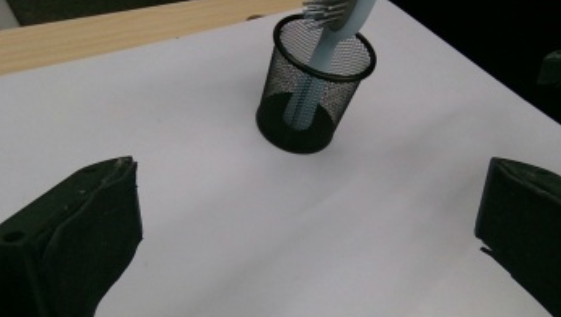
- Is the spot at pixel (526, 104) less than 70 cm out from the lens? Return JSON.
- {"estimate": true}
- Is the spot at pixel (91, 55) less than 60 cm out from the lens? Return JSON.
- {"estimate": true}
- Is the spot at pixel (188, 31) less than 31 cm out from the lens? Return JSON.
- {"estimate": false}
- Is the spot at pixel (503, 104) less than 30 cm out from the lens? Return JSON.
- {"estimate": false}
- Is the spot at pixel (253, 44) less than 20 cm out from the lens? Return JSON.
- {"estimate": false}
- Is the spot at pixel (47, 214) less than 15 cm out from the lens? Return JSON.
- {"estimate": true}
